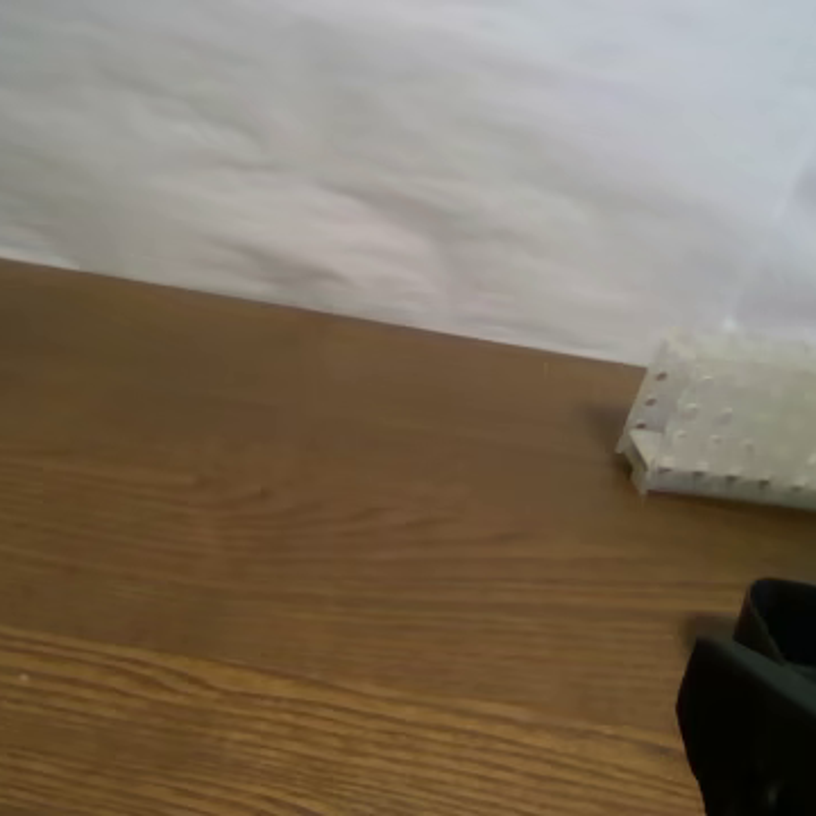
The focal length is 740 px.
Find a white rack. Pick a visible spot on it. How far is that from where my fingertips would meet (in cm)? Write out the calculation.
Where the fingertips would meet: at (320, 681), depth ≈ 9.7 cm
White rack: at (787, 425), depth ≈ 44.1 cm
Forward = object depth - fingertip depth = 44.1 - 9.7 = 34.4 cm
Right of the fingertips ≈ 28.3 cm
Down from the fingertips ≈ -2.7 cm
Straight-line distance = sqrt(forward^2 + right^2 + down^2) = sqrt(34.4^2 + 28.3^2 + (-2.7)^2) = 44.6 cm
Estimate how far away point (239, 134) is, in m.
0.57
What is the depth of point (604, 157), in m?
0.55
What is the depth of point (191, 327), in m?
0.57
